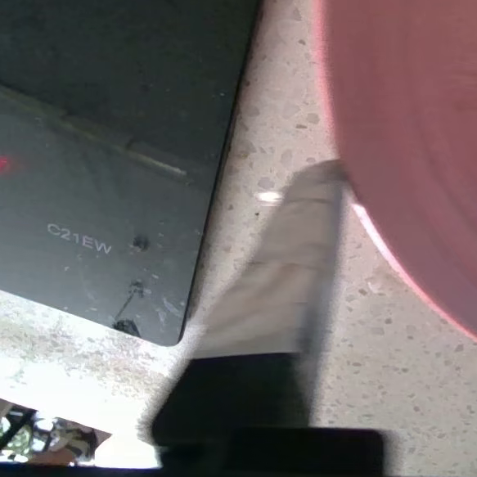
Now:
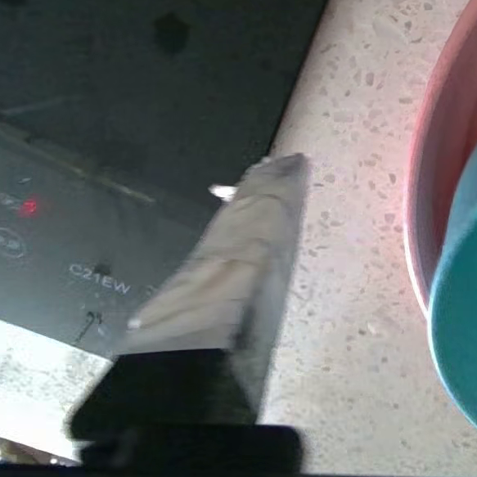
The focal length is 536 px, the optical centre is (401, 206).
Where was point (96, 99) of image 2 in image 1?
[45, 34]
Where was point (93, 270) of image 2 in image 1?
[72, 230]
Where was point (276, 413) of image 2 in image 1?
hidden
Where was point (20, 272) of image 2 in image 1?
out of view
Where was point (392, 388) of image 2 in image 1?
[399, 351]
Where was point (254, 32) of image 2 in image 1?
out of view
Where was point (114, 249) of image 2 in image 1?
[90, 206]
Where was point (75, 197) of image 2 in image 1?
[41, 149]
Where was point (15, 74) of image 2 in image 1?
out of view
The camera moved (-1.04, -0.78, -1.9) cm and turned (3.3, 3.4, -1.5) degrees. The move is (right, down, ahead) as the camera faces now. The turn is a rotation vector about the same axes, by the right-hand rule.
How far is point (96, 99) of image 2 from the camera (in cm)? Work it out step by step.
Match in image 1: (45, 34)
Lens distortion: small
With the camera's turn undone = (45, 34) rotated by (-3.3, -3.4, 1.5) degrees = (9, 51)
Shift in x = 9 - 96 = -87 px
Pixels from centre = 9 - 401 = -392 px
Depth = (focal length * move right - pixels from centre * move ahead) / shift = (536 * (-1.04) - (-392) * (-1.9)) / (-87) = (-557.44 - 744.8) / (-87) = -1302.24 / (-87) = 15.0 cm
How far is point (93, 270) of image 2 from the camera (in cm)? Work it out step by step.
Match in image 1: (72, 230)
Lens distortion: small
With the camera's turn undone = (72, 230) rotated by (-3.3, -3.4, 1.5) degrees = (24, 253)
Shift in x = 24 - 93 = -69 px
Pixels from centre = 24 - 401 = -377 px
Depth = (focal length * move right - pixels from centre * move ahead) / shift = (536 * (-1.04) - (-377) * (-1.9)) / (-69) = (-557.44 - 716.3) / (-69) = -1273.74 / (-69) = 18.5 cm
